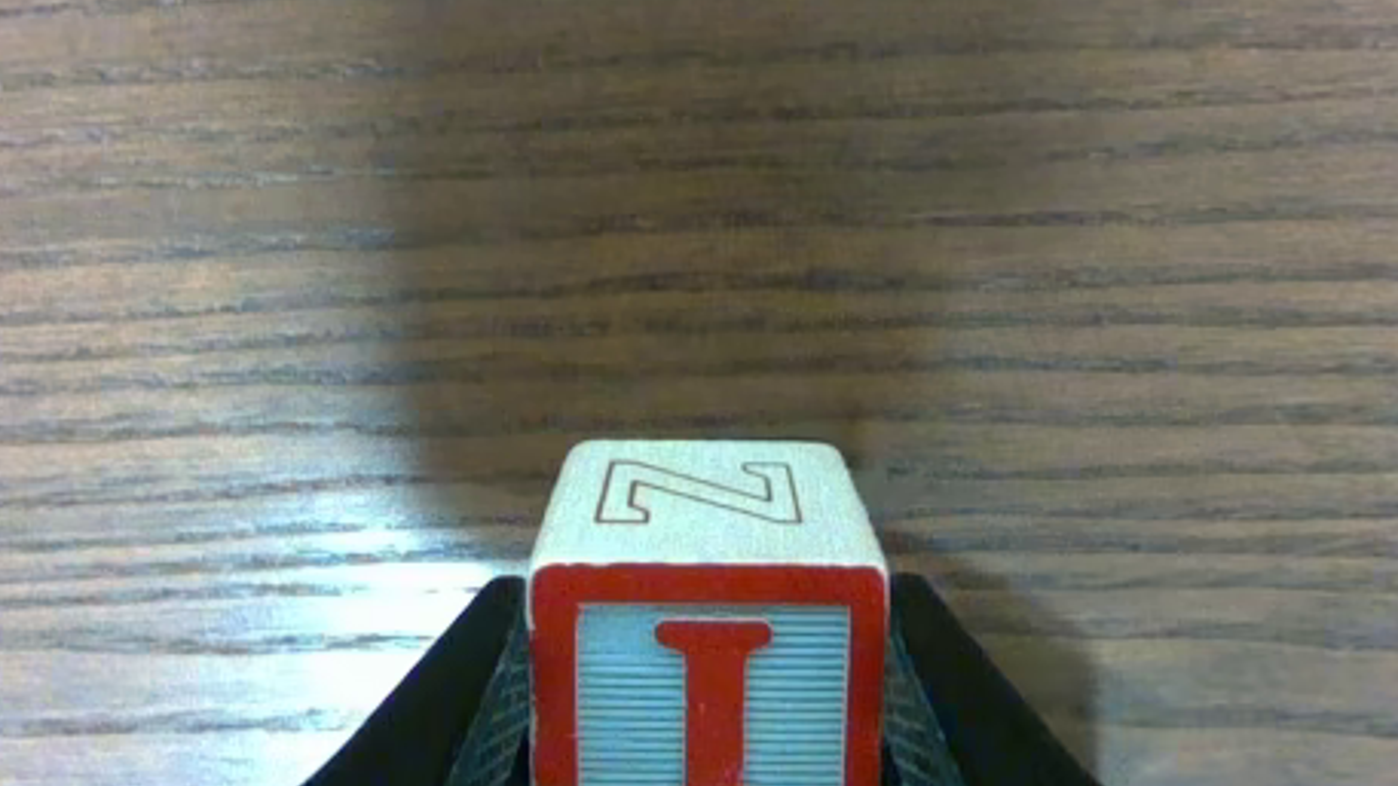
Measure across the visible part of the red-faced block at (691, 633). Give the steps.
Real size ≈ 2.9 cm
Endpoints: (533, 633), (885, 633)
Size in pixels = 885 - 533 = 352 px
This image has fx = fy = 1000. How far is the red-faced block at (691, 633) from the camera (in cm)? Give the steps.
Distance from the camera = focal length · real size / size in pixels = 1000 · 2.9 / 352 = 8.2 cm
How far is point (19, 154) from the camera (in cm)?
10.7
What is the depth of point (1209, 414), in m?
0.11
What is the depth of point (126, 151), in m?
0.11
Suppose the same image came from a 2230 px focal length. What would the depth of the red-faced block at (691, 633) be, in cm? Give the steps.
Distance from the camera = focal length · real size / size in pixels = 2230 · 2.9 / 352 = 18.4 cm
